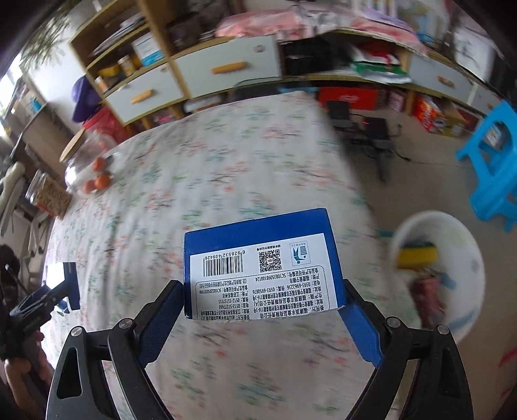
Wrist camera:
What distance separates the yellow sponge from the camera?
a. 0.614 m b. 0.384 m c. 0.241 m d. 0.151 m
c
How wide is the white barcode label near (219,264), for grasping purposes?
0.011 m
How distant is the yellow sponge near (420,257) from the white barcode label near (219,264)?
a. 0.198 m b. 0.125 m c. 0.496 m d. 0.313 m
d
